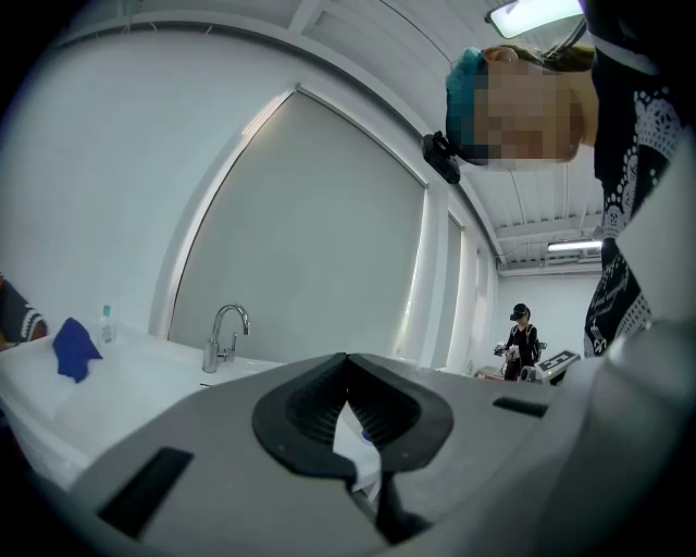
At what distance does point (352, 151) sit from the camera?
1.10m

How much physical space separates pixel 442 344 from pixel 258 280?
2.04 metres

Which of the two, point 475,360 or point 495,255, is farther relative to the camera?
point 495,255

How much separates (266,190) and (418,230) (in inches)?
53.38

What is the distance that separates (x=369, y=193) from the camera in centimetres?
116.2

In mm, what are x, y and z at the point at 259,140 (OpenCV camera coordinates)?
(-498, -783, 729)

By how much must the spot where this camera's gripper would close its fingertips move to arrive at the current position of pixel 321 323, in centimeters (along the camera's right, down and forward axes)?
(-14.4, 22.7, 80.8)

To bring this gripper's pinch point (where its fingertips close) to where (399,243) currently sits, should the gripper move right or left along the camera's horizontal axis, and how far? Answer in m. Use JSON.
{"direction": "right", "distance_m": 0.454}

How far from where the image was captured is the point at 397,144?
1.28 metres

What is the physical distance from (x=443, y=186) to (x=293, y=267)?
6.058 ft

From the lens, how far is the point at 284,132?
0.81 m

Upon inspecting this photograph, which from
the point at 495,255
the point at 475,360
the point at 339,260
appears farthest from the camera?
the point at 495,255

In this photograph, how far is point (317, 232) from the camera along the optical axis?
0.92 metres

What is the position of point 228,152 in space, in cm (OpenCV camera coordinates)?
(-56.5, -59.7, 58.5)

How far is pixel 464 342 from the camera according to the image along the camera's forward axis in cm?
179.1

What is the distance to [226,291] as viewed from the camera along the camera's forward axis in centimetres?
65.5

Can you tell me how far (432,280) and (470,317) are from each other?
117.2 cm

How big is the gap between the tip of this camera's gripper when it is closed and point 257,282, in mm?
759

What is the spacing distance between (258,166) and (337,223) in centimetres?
56.7

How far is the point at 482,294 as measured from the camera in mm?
2309

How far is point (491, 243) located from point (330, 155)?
337.9 cm

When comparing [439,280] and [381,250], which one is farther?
[439,280]

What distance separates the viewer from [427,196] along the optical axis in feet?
5.34

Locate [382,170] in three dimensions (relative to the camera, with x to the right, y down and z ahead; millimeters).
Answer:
(324, -915, 1268)

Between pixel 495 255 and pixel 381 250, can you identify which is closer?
pixel 381 250

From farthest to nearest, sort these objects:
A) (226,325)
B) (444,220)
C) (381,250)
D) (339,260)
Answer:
(444,220) > (381,250) > (339,260) > (226,325)

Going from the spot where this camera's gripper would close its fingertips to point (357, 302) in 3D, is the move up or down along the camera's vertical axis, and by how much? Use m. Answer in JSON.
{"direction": "down", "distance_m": 0.131}
